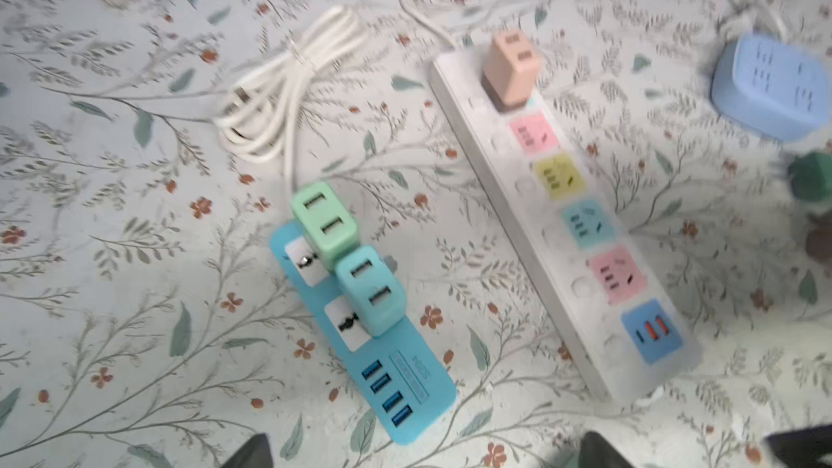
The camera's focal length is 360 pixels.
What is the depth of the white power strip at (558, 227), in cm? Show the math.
Actual span ≈ 29.7 cm
Endpoints: (451, 52), (656, 386)
Span in the image = √((656 − 451)² + (386 − 52)²) = 392 px
Depth = focal length × actual span / span in the image = 360 × 29.7 / 392 = 27.3 cm
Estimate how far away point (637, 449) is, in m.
0.253
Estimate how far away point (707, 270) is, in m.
0.310
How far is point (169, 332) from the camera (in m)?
0.252
